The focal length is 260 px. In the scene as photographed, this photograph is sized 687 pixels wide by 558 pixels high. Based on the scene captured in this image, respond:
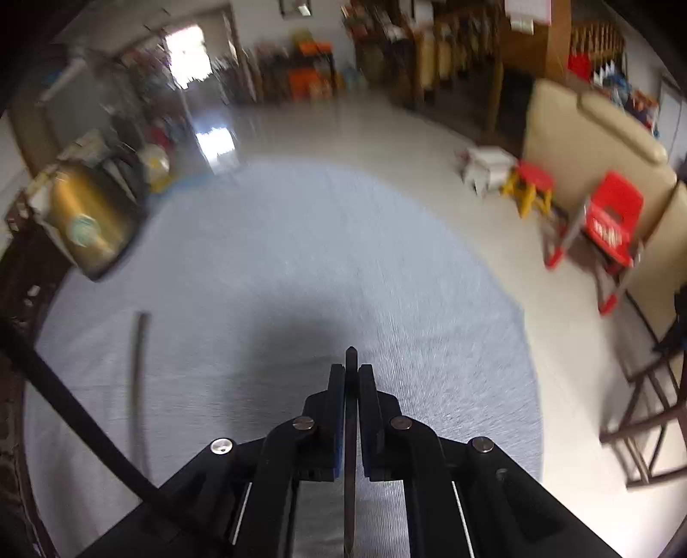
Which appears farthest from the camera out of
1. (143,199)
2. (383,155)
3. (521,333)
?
(383,155)

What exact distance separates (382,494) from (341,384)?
136 mm

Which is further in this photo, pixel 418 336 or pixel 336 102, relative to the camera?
pixel 336 102

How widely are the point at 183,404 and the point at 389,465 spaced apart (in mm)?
234

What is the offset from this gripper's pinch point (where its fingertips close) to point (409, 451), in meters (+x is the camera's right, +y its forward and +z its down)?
(0.017, -0.063, 0.007)

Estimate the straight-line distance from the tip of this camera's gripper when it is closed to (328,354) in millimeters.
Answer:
107

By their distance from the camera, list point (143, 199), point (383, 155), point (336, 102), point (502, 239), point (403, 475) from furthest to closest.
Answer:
point (336, 102)
point (383, 155)
point (502, 239)
point (143, 199)
point (403, 475)

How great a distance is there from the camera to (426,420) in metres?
0.195

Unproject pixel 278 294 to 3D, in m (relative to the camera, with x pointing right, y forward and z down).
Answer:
(-0.074, 0.273, -0.009)

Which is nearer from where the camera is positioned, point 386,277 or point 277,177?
point 386,277

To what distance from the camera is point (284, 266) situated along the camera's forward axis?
29.3 cm

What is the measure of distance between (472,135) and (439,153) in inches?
19.06

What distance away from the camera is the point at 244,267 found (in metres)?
0.299

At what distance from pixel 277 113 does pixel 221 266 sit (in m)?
3.223

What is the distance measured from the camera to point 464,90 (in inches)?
71.32

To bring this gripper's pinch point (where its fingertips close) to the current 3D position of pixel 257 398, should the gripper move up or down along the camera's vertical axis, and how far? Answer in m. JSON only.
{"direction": "down", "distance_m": 0.049}

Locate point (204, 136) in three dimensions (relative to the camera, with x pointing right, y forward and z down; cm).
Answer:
(-180.3, 245.7, -208.3)

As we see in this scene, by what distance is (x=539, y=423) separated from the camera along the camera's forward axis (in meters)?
0.176

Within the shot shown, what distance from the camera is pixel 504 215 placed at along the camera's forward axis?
1.214 m

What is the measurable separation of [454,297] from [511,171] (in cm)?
148.2

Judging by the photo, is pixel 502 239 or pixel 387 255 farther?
pixel 502 239

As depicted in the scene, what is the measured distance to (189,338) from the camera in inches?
9.88

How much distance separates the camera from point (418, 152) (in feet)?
5.348

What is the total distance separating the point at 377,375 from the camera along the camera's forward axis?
0.719 ft

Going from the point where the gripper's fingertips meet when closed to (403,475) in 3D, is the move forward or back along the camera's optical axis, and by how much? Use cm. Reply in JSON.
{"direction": "back", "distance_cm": 6.3}

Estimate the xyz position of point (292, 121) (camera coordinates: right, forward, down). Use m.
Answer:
(-0.584, 2.260, -1.915)

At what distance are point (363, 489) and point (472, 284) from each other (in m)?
0.226
